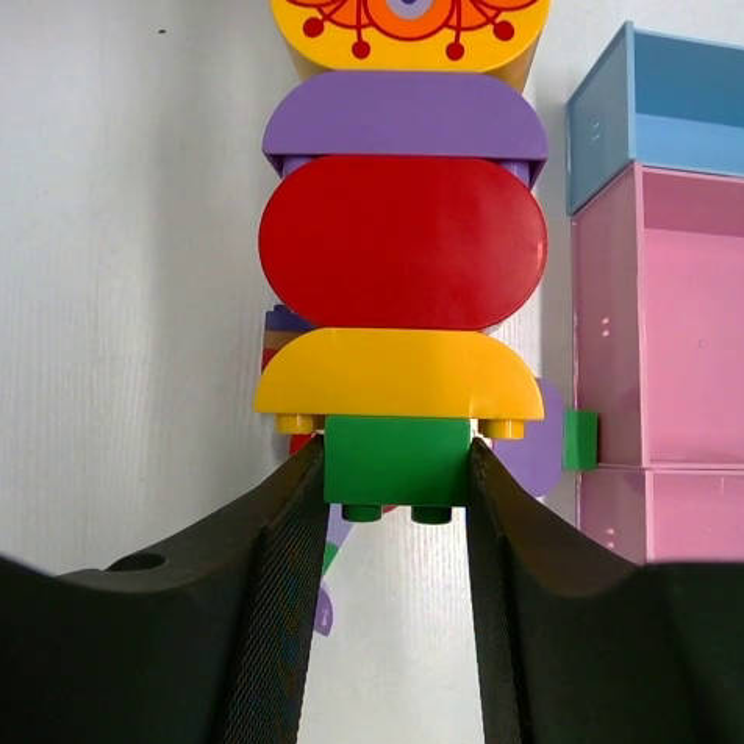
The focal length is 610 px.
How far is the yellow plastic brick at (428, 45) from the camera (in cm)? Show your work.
Physical size ≈ 5.5 cm
Edge pixels: (288, 45), (536, 45)
Apparent size = 536 − 288 = 248 px
Distance from the camera = focal length × physical size ÷ apparent size = 610 × 5.5 ÷ 248 = 13.5 cm
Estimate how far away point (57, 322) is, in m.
0.311
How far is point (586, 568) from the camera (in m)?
0.075
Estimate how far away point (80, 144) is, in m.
0.322
